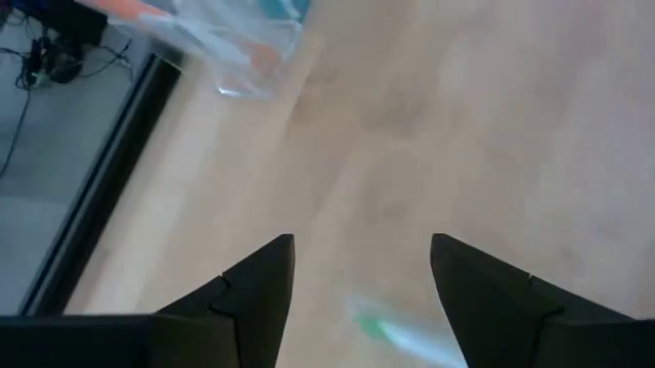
estimated depth of the point at (307, 227) (cm) = 19
the point at (470, 322) depth value (cm) = 8
farther-by the point at (227, 85) vs the point at (621, 330) (cm) = 19
the point at (70, 180) camera depth (cm) = 169
